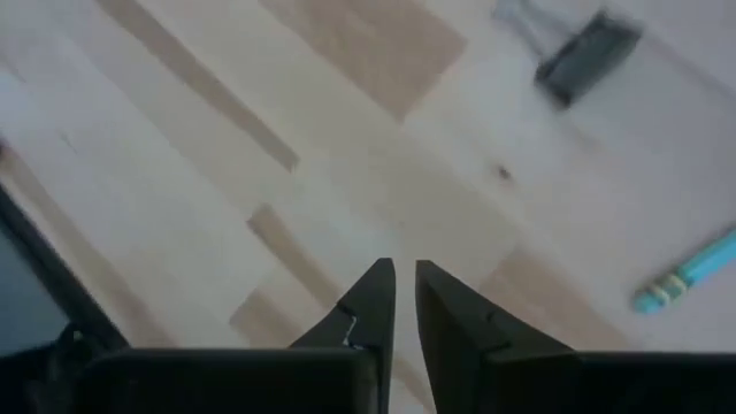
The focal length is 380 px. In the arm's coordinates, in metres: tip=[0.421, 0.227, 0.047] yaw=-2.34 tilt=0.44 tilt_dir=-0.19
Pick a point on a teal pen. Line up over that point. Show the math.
Teal pen: pixel (668, 288)
Going straight down, the gripper lands at: (426, 250)
Gap right in the image ≈ 0.094 m
Gap up in the image ≈ -0.012 m
Image right, in the arm's axes = (cos(yaw), sin(yaw)) = (cos(-2.34), sin(-2.34)) = (-0.696, -0.718)
Image up, in the arm's axes = (-sin(yaw), cos(yaw)) = (0.718, -0.696)
Move = gap right · image right + gap up · image up = 0.094 · (-0.696, -0.718) + (-0.012) · (0.718, -0.696) = (-0.074, -0.059) m
Goal = tip + move = (0.421, 0.227) + (-0.074, -0.059) = (0.347, 0.168) m
Distance to move = √((-0.074)² + (-0.059)²) = 0.095 m
Lined up before moving (within 0.02 m)? 0.095 ≥ 0.02, so no
